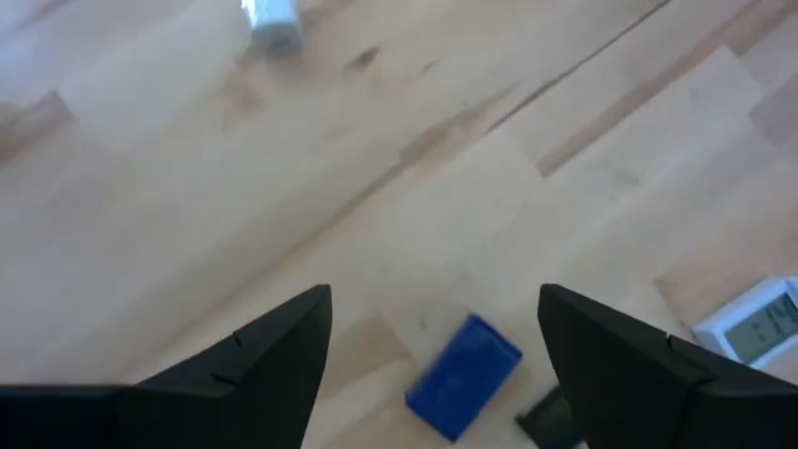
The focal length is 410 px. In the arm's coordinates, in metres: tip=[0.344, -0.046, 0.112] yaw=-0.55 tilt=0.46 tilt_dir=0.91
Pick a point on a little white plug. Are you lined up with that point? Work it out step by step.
Little white plug: pixel (276, 25)
Spot straight below the gripper: (410, 285)
Offset right in the picture ≈ -0.074 m
Offset up in the picture ≈ 0.142 m
Picture right, in the arm's axes = (cos(yaw), sin(yaw)) = (cos(-0.55), sin(-0.55)) = (0.853, -0.523)
Picture up, in the arm's axes = (-sin(yaw), cos(yaw)) = (0.523, 0.853)
Move = offset right * picture right + offset up * picture up = -0.074 * (0.853, -0.523) + 0.142 * (0.523, 0.853) = (0.011, 0.160) m
Target = tip + move = (0.344, -0.046) + (0.011, 0.160) = (0.355, 0.114) m
Distance to move = sqrt(0.011^2 + 0.160^2) = 0.160 m
Lined up (within 0.02 m)? 0.160 >= 0.02, so no
